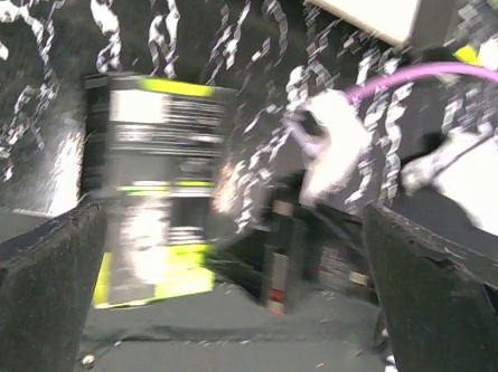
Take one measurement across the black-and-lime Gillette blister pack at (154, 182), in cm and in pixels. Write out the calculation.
Real size ≈ 18.1 cm
Opposite edges: (150, 300), (159, 79)
Size in pixels = √((159 - 150)² + (300 - 79)²) = 221 px
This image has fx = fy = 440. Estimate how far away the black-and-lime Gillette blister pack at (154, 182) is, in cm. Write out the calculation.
Distance = focal length × real size / size in pixels = 440 × 18.1 / 221 = 36.0 cm
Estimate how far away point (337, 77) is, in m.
0.520
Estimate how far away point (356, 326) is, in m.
0.560
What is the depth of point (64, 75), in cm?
36.0
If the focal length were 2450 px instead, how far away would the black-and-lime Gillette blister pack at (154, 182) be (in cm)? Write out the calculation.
Distance = focal length × real size / size in pixels = 2450 × 18.1 / 221 = 200.7 cm
